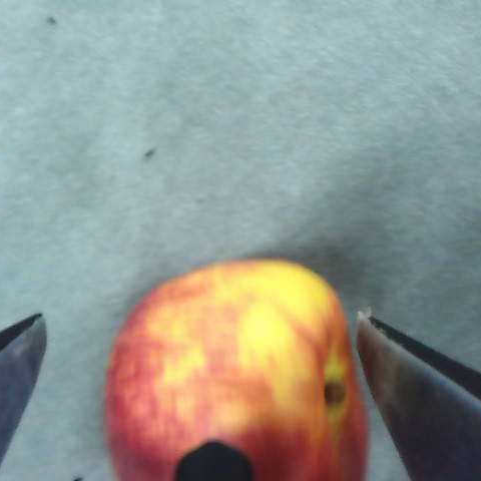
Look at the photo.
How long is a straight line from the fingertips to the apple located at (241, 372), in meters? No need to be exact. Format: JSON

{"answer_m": 0.04}

